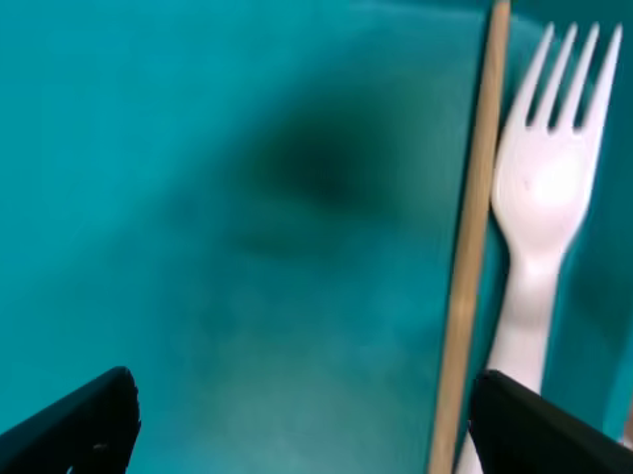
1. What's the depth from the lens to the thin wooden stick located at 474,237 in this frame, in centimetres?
I'd estimate 12.3 centimetres.
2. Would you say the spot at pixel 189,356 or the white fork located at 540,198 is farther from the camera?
The spot at pixel 189,356 is further.
